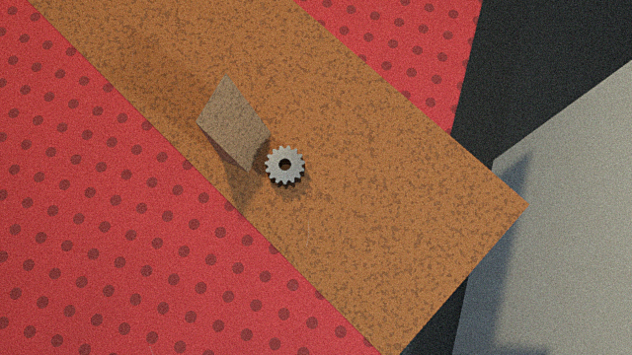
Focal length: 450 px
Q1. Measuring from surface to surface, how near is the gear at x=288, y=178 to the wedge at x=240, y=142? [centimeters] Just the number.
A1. 1.5

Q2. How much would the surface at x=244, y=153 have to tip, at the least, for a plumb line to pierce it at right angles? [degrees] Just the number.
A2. 73

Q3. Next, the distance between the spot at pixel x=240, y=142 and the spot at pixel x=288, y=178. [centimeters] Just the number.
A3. 6.1

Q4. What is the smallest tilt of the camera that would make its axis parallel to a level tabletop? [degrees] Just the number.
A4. 76

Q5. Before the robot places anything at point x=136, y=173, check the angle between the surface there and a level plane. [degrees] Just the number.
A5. 0

